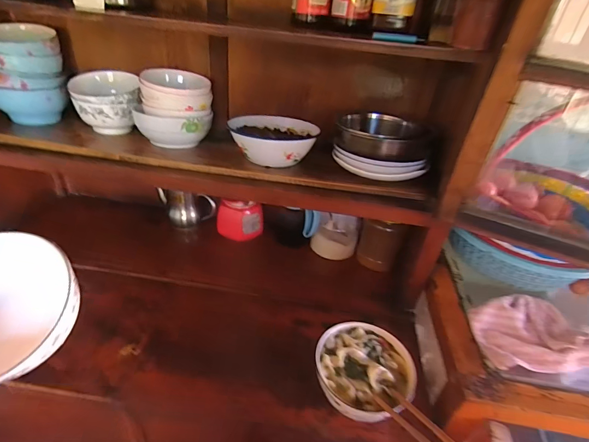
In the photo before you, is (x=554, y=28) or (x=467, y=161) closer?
(x=467, y=161)

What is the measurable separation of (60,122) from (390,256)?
80.5 centimetres

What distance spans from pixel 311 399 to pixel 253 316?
199 millimetres

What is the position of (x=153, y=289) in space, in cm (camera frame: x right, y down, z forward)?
(-29.5, 14.3, 69.7)

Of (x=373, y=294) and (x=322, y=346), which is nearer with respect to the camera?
(x=322, y=346)

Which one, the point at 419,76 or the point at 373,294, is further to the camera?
the point at 373,294

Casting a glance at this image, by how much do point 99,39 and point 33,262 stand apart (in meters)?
0.552

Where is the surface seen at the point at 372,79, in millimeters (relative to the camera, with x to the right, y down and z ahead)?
(163, -296, 694)

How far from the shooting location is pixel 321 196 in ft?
2.092

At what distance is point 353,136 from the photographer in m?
0.628

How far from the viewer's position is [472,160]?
1.595 ft

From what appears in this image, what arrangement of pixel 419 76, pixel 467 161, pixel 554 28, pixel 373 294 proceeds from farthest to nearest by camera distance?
1. pixel 554 28
2. pixel 373 294
3. pixel 419 76
4. pixel 467 161

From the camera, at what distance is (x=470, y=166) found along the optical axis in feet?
1.607

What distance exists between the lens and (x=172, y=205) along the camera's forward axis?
85.6cm

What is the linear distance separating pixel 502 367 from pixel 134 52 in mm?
929

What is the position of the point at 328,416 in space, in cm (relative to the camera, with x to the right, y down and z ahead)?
(5.3, 30.2, 51.3)

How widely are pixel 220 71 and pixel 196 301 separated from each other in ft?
1.623

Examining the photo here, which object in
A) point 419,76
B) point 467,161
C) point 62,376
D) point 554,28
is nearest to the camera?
point 467,161

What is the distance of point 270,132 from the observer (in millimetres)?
690

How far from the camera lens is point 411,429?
1.332 feet

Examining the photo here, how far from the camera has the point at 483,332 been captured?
0.562 meters

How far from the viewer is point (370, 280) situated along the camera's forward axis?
2.560 feet

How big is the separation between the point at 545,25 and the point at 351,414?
1.786 feet
